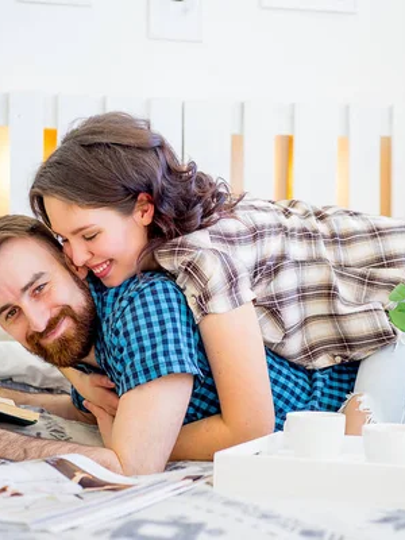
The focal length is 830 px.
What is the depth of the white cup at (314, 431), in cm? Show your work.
Edges: (283, 434), (344, 434)
Real size ≈ 8.3 cm
Size in the image = 344 - 283 = 61 px
Depth = focal length · real size / size in the image = 830 · 8.3 / 61 = 112.9 cm
